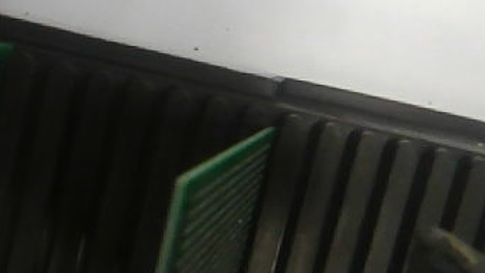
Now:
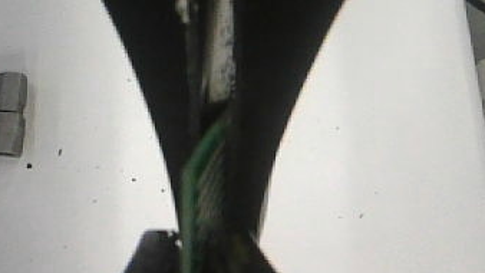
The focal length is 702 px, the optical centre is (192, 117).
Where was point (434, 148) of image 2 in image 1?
out of view
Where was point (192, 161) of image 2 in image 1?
moved
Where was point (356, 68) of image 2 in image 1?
out of view
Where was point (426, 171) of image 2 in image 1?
out of view
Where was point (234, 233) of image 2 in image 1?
moved
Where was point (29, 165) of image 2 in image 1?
out of view
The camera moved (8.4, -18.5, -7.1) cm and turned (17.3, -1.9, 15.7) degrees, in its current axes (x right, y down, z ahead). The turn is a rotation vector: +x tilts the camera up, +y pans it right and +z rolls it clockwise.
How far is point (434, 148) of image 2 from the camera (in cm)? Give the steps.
In image 1: out of view, so can't triangulate
Depth ≈ 32.4 cm
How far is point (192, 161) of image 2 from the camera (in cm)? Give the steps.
In image 1: it moved, so can't triangulate
Depth ≈ 11.3 cm
